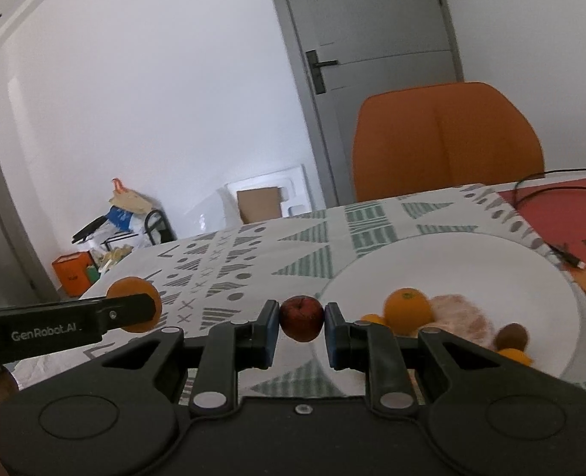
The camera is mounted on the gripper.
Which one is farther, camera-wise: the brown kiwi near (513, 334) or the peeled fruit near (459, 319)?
peeled fruit
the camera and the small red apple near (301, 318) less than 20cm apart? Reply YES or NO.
YES
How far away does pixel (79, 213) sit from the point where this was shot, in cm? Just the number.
201.9
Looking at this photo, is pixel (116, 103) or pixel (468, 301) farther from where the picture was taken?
pixel (116, 103)
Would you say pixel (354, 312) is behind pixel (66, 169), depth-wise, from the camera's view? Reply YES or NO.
NO
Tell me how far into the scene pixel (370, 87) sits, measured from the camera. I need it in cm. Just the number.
145.4
